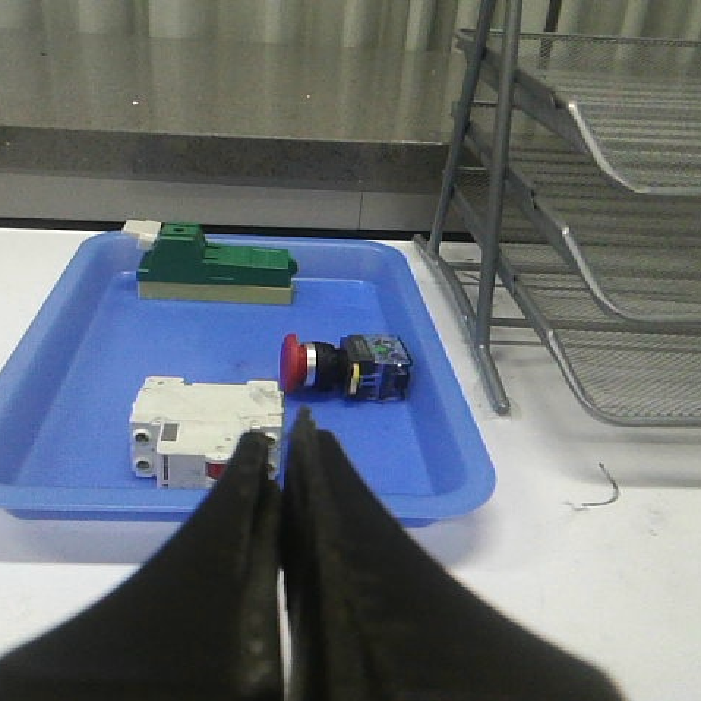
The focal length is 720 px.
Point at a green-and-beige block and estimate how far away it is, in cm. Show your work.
Position in the image: (217, 270)
Edge pixels: (143, 260), (298, 268)
Size in pixels = √((298 − 143)² + (268 − 260)²) = 155 px
Actual size ≈ 11.9 cm
Depth = focal length × actual size / size in pixels = 720 × 11.9 / 155 = 55.3 cm
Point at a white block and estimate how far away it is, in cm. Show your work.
Position in the image: (204, 430)
Edge pixels: (130, 431), (279, 435)
Size in pixels = √((279 − 130)² + (435 − 431)²) = 149 px
Actual size ≈ 7.4 cm
Depth = focal length × actual size / size in pixels = 720 × 7.4 / 149 = 35.8 cm
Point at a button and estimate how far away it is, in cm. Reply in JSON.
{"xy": [346, 368], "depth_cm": 43.6}
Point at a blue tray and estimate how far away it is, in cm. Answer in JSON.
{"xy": [56, 425], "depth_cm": 40.9}
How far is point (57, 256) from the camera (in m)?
0.62
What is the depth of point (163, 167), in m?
0.66
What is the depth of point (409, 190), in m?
0.68
